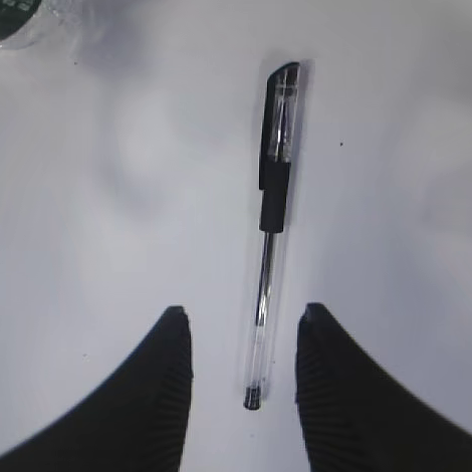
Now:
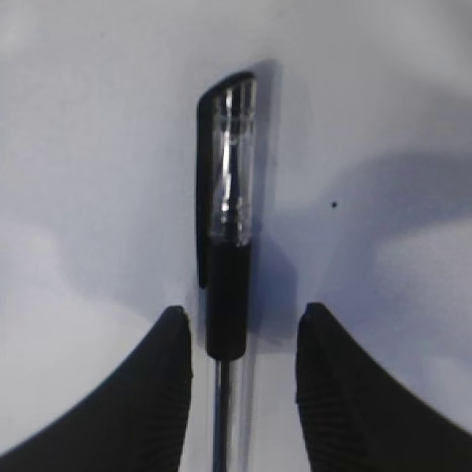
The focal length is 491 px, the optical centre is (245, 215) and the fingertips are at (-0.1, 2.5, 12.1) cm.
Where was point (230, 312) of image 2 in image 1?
[276, 202]
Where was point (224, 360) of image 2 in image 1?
[270, 232]
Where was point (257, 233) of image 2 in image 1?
[295, 159]
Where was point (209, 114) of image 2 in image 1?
[273, 85]
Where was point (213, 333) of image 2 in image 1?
[265, 215]
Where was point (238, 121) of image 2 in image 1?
[289, 88]
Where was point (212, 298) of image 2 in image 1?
[266, 195]
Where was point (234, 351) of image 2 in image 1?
[276, 228]
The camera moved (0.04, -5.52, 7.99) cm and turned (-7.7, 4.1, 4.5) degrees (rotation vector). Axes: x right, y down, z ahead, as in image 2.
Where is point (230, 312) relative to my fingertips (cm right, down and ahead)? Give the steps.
Same point in image 1: (276, 202)
Lens distortion: small
With the camera's turn undone = (276, 202) rotated by (7.7, -4.1, -4.5) degrees = (237, 134)
Parallax in y = 134 - 312 = -178 px
Pixels from centre = 134 - 215 = -81 px
Depth = (focal length * move down - pixels from centre * move ahead) / parallax = (491 * (-5.52) - (-81) * 7.99) / (-178) = (-2710.32 - (-647.19)) / (-178) = -2063.13 / (-178) = 11.6 cm
Right of the camera = (x - centre x) * depth / focal length = (230 - 245) * 11.6 / 491 = -0.4 cm
Down from the camera = (y - centre y) * depth / focal length = (312 - 215) * 11.6 / 491 = 2.3 cm
Offset = (right, down, depth) - fingertips = (-0.4, 2.3, 11.6) - (-0.1, 2.5, 12.1) = (-0.3, -0.2, -0.5) cm
Is that point where the fingertips would close? yes
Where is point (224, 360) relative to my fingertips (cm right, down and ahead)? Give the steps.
Same point in image 1: (270, 232)
Lens distortion: small
With the camera's turn undone = (270, 232) rotated by (7.7, -4.1, -4.5) degrees = (234, 165)
Parallax in y = 165 - 360 = -195 px
Pixels from centre = 165 - 215 = -50 px
Depth = (focal length * move down - pixels from centre * move ahead) / parallax = (491 * (-5.52) - (-50) * 7.99) / (-195) = (-2710.32 - (-399.5)) / (-195) = -2310.82 / (-195) = 11.9 cm
Right of the camera = (x - centre x) * depth / focal length = (224 - 245) * 11.9 / 491 = -0.5 cm
Down from the camera = (y - centre y) * depth / focal length = (360 - 215) * 11.9 / 491 = 3.5 cm
Offset = (right, down, depth) - fingertips = (-0.5, 3.5, 11.9) - (-0.1, 2.5, 12.1) = (-0.4, 1.0, -0.2) cm
Is that point where the fingertips would close? yes
